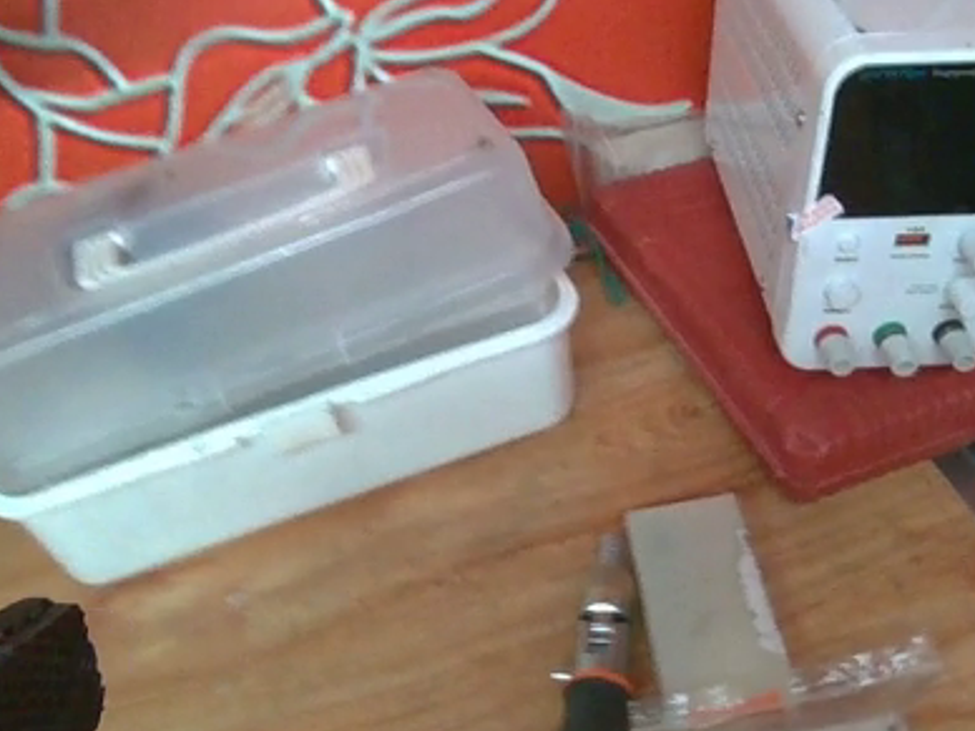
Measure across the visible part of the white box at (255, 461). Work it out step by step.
Real span ≈ 24.6 cm
Edge pixels: (39, 542), (569, 345)
Span in pixels = √((569 - 39)² + (542 - 345)²) = 565 px
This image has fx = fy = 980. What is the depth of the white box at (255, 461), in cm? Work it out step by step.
Distance from the camera = focal length × real span / span in pixels = 980 × 24.6 / 565 = 42.7 cm
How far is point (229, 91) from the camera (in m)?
0.525
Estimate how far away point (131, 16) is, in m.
0.489
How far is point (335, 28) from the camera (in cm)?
52.2
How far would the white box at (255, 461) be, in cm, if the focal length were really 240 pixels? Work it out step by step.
Distance from the camera = focal length × real span / span in pixels = 240 × 24.6 / 565 = 10.4 cm
